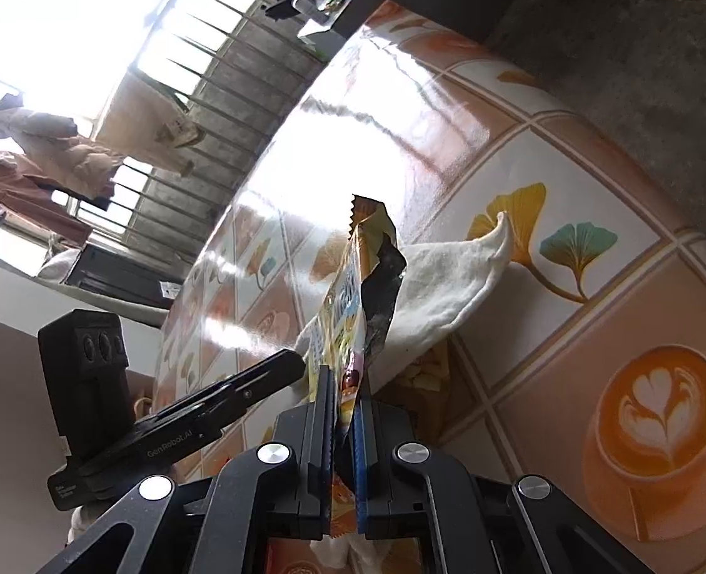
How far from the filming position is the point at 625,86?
0.559 meters

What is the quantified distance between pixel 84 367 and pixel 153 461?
67 millimetres

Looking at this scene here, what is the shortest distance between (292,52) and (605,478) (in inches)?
97.05

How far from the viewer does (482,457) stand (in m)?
0.130

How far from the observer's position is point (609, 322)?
110mm

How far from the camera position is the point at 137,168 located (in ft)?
7.157

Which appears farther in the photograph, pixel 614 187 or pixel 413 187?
pixel 413 187

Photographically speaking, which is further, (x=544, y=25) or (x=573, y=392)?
(x=544, y=25)

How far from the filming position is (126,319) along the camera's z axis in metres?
1.542

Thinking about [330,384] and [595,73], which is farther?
[595,73]

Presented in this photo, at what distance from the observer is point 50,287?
52.92 inches

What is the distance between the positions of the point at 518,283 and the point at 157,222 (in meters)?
2.790

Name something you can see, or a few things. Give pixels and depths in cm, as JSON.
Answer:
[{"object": "packet", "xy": [355, 280], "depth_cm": 12.0}, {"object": "cloth", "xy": [443, 280], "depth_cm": 16.4}]

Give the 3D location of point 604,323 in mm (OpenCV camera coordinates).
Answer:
(86, 13, 111)

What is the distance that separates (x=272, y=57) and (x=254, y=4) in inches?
14.75

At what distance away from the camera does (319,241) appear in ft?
0.956

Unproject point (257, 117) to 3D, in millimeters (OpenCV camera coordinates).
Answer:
(-600, -1075, 2224)

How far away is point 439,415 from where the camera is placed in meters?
0.152
